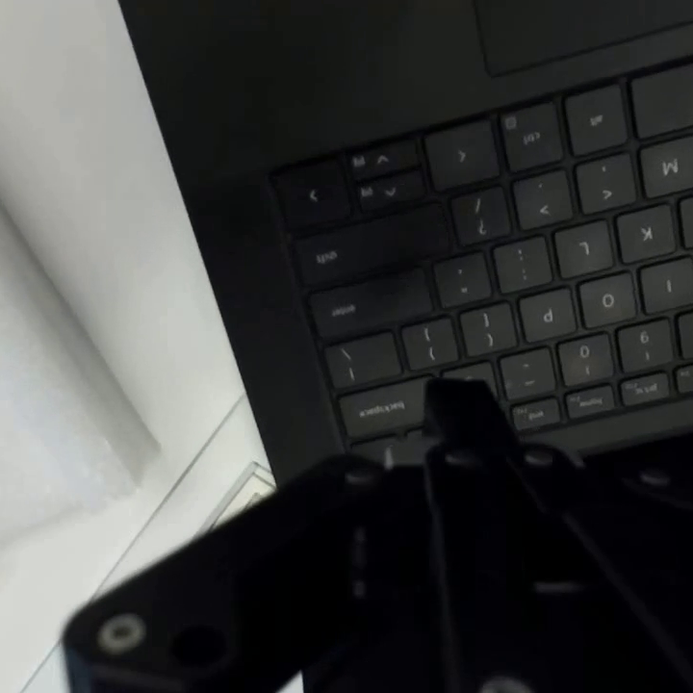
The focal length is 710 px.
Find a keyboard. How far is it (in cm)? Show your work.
Location: (607, 300)
Endpoints: (595, 84), (671, 400)
Size in pixels = sqrt((671 - 595)^2 + (400 - 84)^2) = 325 px
True size: about 10.6 cm
Distance from the camera = focal length * true size / size in pixels = 710 * 10.6 / 325 = 23.2 cm
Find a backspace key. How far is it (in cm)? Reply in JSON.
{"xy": [384, 407], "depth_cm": 23.9}
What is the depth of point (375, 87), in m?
0.206
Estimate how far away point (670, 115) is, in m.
0.208
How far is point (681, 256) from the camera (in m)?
0.223
